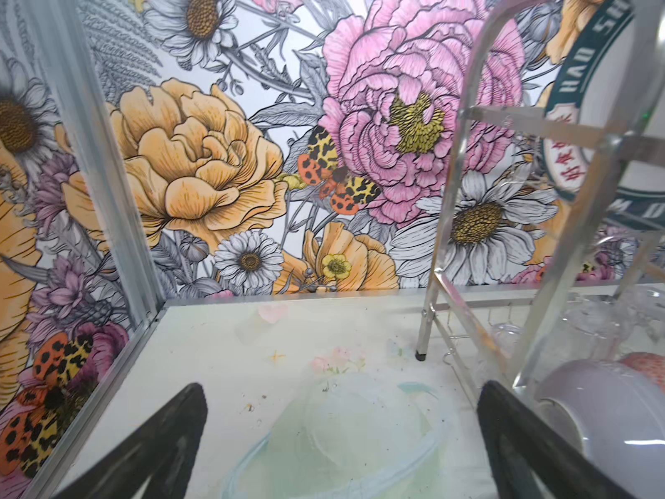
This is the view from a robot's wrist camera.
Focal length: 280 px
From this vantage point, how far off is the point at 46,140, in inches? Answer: 14.3 inches
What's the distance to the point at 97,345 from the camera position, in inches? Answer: 17.6 inches
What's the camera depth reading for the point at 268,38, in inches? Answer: 15.5 inches
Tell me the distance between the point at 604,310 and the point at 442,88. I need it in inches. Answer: 14.1 inches
